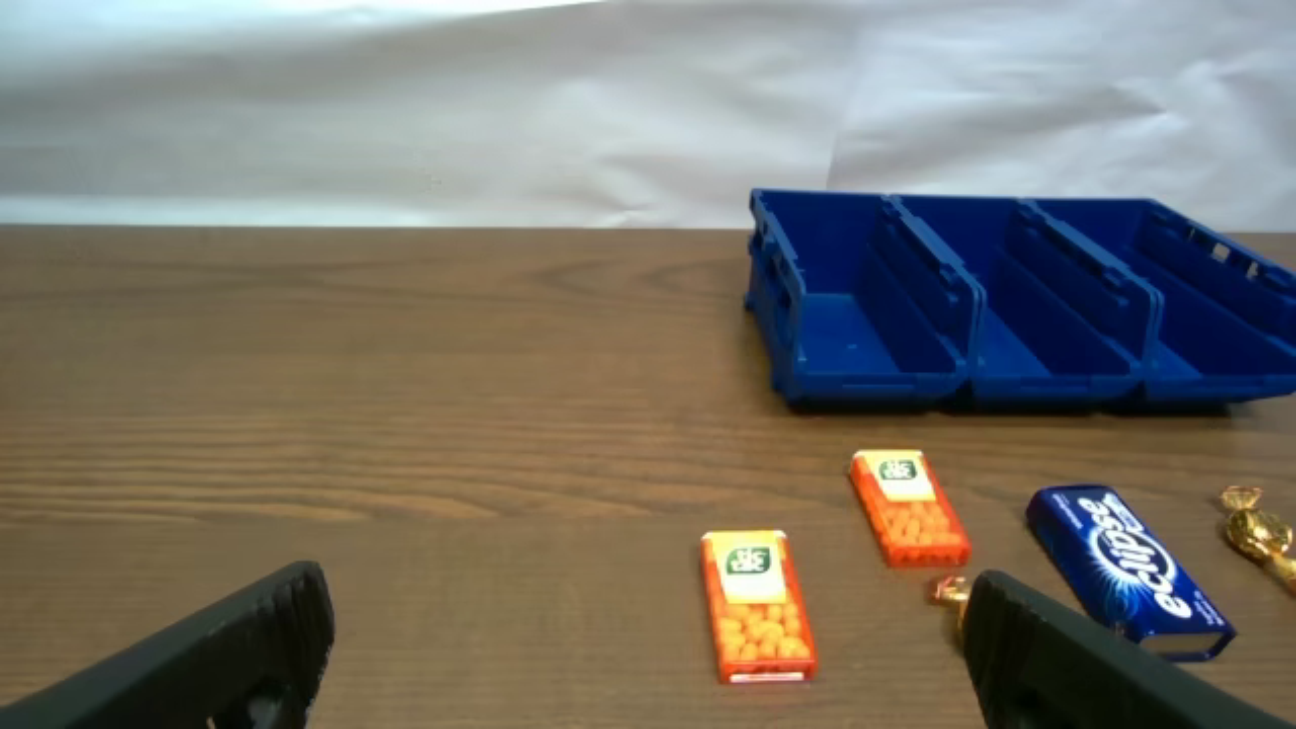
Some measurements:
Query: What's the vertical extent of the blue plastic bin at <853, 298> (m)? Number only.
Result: 0.081
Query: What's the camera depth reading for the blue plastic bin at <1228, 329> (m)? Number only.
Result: 0.402
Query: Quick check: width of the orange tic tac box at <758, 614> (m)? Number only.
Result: 0.037
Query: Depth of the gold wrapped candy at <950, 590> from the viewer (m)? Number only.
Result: 0.282
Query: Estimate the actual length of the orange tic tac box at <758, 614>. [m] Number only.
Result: 0.063
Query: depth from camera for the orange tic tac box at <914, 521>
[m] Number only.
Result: 0.307
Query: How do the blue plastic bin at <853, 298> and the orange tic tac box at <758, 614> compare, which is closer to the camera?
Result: orange tic tac box
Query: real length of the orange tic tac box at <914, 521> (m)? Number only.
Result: 0.064
